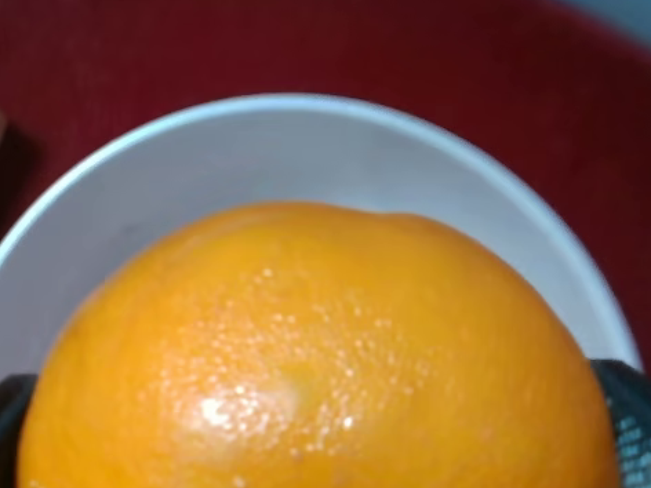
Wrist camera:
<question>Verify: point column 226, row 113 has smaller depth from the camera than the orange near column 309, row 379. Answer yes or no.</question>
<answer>no</answer>
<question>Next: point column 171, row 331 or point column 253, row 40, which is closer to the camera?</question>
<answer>point column 171, row 331</answer>
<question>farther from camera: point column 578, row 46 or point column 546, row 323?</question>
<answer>point column 578, row 46</answer>
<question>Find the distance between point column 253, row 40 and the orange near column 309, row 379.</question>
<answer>~0.197 metres</answer>
